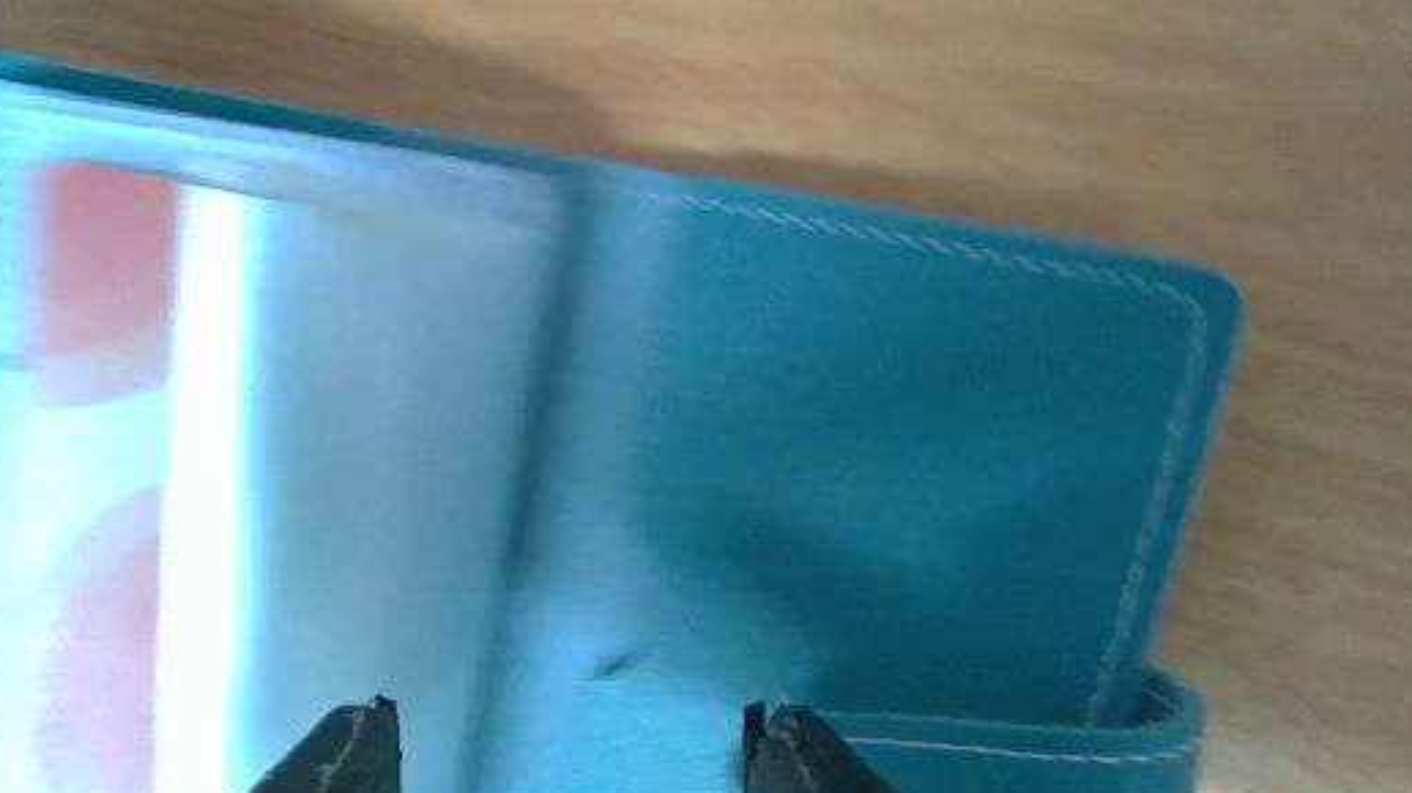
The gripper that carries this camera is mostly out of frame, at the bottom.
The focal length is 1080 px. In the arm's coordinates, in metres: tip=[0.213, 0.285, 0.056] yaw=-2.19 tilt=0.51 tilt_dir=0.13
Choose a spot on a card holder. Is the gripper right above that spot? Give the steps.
Card holder: pixel (901, 477)
Where the gripper would land: (661, 661)
Error right in the picture ≈ 0.025 m
Error up in the picture ≈ 0.023 m
Picture right, in the arm's axes = (cos(yaw), sin(yaw)) = (cos(-2.19), sin(-2.19)) = (-0.580, -0.814)
Picture up, in the arm's axes = (-sin(yaw), cos(yaw)) = (0.814, -0.580)
Move = error right × picture right + error up × picture up = 0.025 × (-0.580, -0.814) + 0.023 × (0.814, -0.580) = (0.004, -0.034) m
New position = tip + move = (0.213, 0.285) + (0.004, -0.034) = (0.217, 0.251) m
Distance to move = √(0.004² + (-0.034)²) = 0.034 m
Lined up (within 0.02 m)? 0.034 ≥ 0.02, so no
